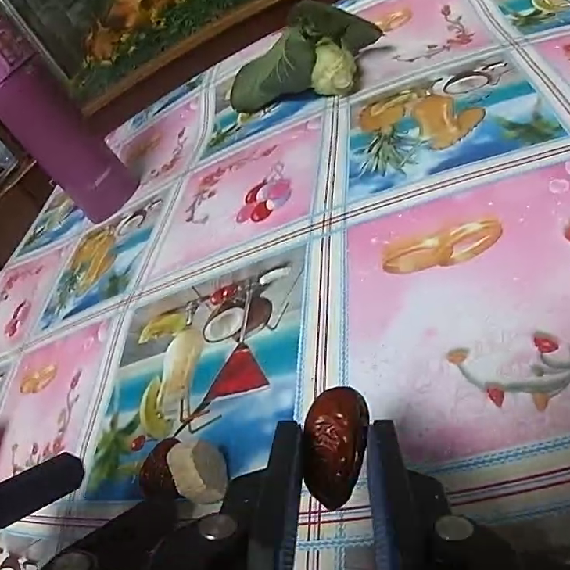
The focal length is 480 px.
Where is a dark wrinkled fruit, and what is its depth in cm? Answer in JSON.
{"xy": [334, 444], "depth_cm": 11.4}
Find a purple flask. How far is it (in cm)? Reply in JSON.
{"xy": [4, 66], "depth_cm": 28.6}
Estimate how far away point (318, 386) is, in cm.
18.0
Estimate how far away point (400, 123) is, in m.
0.27
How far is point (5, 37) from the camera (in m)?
0.28
